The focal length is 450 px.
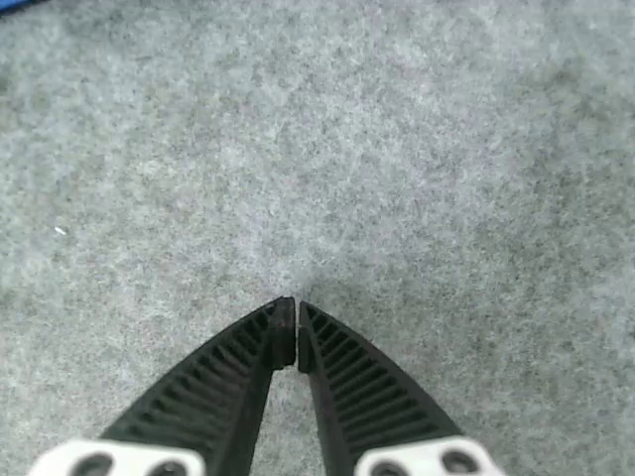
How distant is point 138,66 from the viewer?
0.14m

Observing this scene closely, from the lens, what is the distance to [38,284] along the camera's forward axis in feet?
0.45

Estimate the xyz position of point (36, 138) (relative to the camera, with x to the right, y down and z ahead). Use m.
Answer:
(-0.092, -0.031, 0.141)

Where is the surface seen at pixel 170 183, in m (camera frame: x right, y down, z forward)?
(-0.049, -0.017, 0.139)

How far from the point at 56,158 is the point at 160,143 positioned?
3.3cm

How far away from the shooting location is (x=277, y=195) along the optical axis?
0.14 metres

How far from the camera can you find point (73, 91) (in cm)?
14.2

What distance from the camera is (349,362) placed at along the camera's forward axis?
0.334 feet

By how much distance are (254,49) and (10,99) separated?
7.9cm

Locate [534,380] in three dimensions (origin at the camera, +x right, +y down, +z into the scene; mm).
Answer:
(61, 42, 133)

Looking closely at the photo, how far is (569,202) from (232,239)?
104 millimetres

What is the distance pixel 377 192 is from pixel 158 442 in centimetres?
9.0

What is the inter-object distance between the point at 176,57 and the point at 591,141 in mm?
132

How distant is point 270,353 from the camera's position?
0.11 meters

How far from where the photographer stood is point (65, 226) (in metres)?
0.14

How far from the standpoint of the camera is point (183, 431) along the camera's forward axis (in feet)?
0.26

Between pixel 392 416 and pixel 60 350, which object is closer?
pixel 392 416

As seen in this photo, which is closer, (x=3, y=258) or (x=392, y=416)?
(x=392, y=416)

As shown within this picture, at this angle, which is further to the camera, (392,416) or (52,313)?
(52,313)

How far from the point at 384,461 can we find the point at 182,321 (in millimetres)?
84

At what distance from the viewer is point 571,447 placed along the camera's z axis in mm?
132
